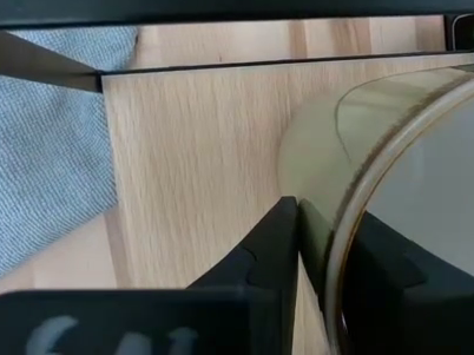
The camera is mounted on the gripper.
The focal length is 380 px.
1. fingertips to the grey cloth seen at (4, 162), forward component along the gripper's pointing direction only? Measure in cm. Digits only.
8.4
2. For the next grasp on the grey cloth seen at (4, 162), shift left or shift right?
left
